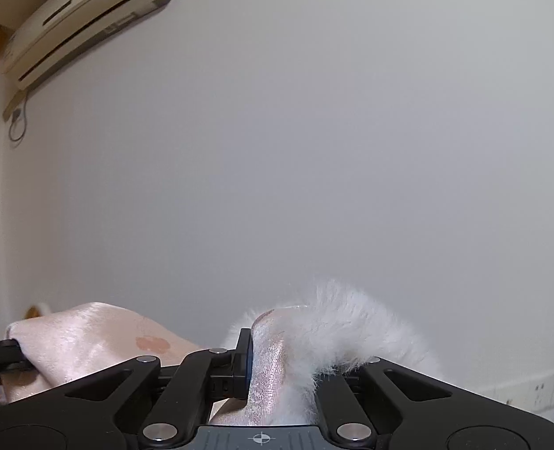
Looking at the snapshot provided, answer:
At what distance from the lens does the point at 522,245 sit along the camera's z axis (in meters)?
0.539

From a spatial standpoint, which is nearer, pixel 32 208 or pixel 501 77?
pixel 501 77

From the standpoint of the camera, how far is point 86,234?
2.947ft

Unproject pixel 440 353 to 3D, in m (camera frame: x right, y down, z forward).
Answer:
(0.346, 0.258, 0.592)

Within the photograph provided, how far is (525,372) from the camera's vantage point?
52.0 centimetres

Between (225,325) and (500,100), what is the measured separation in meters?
0.809

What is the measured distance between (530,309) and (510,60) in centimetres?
54.9

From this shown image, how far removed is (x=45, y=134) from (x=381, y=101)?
116.3 centimetres

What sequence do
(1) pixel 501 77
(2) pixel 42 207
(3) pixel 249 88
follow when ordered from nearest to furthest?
1. (1) pixel 501 77
2. (3) pixel 249 88
3. (2) pixel 42 207

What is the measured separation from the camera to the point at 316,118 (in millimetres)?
690

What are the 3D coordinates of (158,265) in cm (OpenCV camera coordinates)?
(-30.1, 10.1, 80.3)

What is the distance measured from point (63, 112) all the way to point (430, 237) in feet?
4.011

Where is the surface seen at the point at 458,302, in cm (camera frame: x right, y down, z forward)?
(37.3, 14.8, 58.8)

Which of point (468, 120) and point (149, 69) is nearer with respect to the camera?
point (468, 120)

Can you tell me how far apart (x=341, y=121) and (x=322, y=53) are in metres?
0.182

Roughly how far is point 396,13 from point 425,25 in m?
0.074

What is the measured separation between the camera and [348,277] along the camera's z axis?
0.663 m

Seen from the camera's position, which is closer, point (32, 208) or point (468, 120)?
point (468, 120)

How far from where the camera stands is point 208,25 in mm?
797

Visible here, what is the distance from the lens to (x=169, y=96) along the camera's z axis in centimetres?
82.1

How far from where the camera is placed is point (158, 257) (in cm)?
80.4

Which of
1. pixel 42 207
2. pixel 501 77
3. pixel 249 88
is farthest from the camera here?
pixel 42 207

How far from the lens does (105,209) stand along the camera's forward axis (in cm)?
87.5
